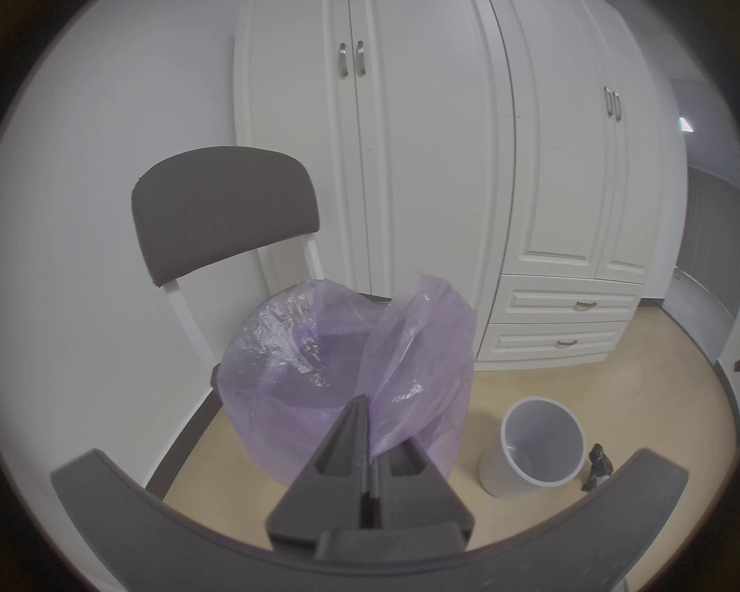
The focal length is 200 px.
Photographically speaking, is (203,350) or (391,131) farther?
(391,131)

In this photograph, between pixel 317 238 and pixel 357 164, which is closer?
pixel 357 164

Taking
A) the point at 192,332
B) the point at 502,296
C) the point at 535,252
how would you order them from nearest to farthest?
the point at 192,332
the point at 535,252
the point at 502,296

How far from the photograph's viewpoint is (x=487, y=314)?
0.604 m

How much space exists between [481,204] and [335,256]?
0.440m

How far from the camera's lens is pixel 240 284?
0.754 meters

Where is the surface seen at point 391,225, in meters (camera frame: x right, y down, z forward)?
(0.063, -0.197, 0.528)

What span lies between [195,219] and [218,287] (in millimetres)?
554

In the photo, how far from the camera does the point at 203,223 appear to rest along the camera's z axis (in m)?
0.254

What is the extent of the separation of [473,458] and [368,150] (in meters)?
0.916

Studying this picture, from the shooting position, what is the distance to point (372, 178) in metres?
0.473

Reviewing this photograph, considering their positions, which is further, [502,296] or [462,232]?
[502,296]

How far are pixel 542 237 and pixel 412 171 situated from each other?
41.8cm

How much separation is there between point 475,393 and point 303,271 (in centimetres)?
77.2

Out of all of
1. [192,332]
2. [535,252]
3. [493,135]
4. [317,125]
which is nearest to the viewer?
[192,332]

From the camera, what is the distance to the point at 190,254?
245mm

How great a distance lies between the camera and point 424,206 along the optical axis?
1.594ft

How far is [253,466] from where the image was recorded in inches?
18.23

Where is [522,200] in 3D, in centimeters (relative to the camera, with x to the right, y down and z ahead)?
(41.1, -25.9, 41.7)

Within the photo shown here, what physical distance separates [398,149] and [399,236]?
228 mm

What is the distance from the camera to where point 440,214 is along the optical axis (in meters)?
0.487

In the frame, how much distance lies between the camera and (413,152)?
0.423 meters

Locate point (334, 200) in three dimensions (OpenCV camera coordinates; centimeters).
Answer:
(-9.3, -26.9, 51.9)
